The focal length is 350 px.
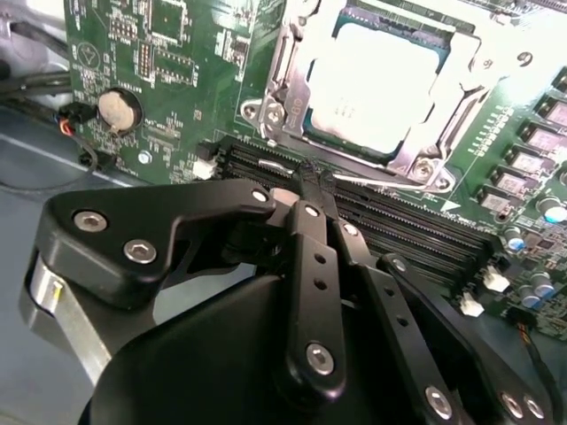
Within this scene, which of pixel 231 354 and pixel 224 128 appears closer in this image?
pixel 231 354

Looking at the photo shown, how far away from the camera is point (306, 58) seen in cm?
13.8

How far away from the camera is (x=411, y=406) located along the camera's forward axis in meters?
0.062

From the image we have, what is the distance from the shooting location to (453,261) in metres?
0.176

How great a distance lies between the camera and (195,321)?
66 mm

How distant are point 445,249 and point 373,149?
0.066m

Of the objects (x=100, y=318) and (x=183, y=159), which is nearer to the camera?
(x=100, y=318)

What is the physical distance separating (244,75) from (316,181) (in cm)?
5.7

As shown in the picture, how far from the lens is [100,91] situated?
0.586 ft

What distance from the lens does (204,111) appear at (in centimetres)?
17.0

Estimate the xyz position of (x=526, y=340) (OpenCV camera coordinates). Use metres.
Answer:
(0.123, 0.065, 0.175)

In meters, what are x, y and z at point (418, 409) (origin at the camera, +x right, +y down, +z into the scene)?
(0.024, 0.035, 0.061)

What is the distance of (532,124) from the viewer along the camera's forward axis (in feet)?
0.441

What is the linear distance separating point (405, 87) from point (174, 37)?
101mm

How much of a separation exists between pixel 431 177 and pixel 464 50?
5.3 centimetres

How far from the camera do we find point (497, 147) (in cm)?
14.4

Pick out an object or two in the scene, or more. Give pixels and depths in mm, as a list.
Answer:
- cpu [376, 80]: 135 mm
